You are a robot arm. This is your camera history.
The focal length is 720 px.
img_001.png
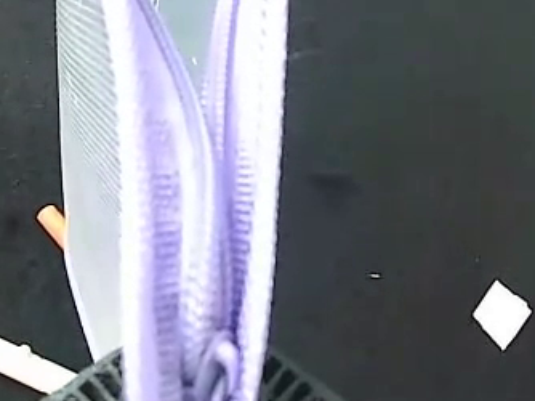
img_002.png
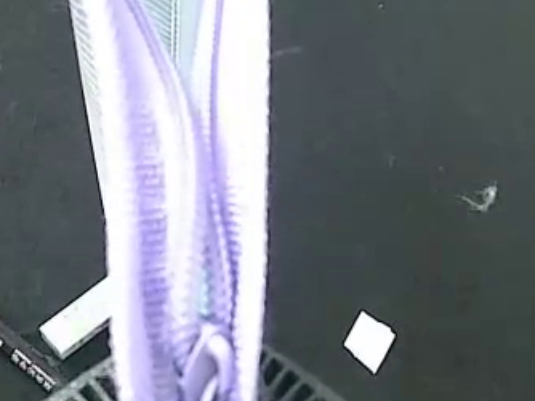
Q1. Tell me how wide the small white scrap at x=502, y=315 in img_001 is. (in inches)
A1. about 0.8 inches

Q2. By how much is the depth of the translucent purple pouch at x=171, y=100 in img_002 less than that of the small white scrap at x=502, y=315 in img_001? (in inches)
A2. 8.4 inches

